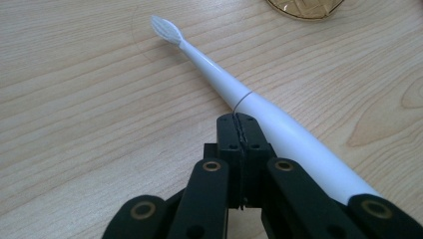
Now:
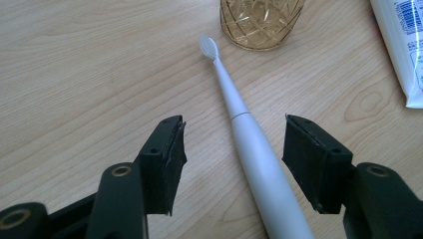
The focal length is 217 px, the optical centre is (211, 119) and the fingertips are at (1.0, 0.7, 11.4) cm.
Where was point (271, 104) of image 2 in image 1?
[318, 77]
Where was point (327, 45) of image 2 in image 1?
[379, 26]
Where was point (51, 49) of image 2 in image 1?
out of view
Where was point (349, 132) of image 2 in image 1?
[407, 120]
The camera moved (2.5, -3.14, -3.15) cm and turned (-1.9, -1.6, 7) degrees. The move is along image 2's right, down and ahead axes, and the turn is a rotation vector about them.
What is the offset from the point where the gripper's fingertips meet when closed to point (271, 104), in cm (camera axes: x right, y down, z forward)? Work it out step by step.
In image 1: (318, 77)
Lens distortion: small
With the camera's turn undone = (318, 77) rotated by (1.9, 1.6, -7) degrees = (320, 55)
Parallax in x = 320 - 271 = 49 px
Pixels from centre = 320 - 211 = 109 px
Depth = (focal length · move right - pixels from centre · move ahead) / parallax = (217 · 2.5 - 109 · (-3.15)) / 49 = (542.5 - (-343.35)) / 49 = 885.85 / 49 = 18.1 cm
Right of the camera = (x - centre x) · depth / focal length = (271 - 211) · 18.1 / 217 = 5.0 cm
Down from the camera = (y - centre y) · depth / focal length = (104 - 119) · 18.1 / 217 = -1.3 cm
Offset = (right, down, depth) - fingertips = (5.0, -1.3, 18.1) - (1.0, 0.7, 11.4) = (4.0, -2.0, 6.7) cm
Is that point where the fingertips would close? no
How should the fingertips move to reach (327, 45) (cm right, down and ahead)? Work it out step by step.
In image 1: (379, 26)
Lens distortion: small
With the camera's turn undone = (379, 26) rotated by (1.9, 1.6, -7) degrees = (378, -6)
Parallax in x = 378 - 327 = 51 px
Pixels from centre = 378 - 211 = 167 px
Depth = (focal length · move right - pixels from centre · move ahead) / parallax = (217 · 2.5 - 167 · (-3.15)) / 51 = (542.5 - (-526.05)) / 51 = 1068.55 / 51 = 21.0 cm
Right of the camera ≈ 11.3 cm
Down from the camera ≈ -7.3 cm
Offset = (right, down, depth) - fingertips = (11.3, -7.3, 21.0) - (1.0, 0.7, 11.4) = (10.3, -8.0, 9.6) cm
Is that point where the fingertips would close? no
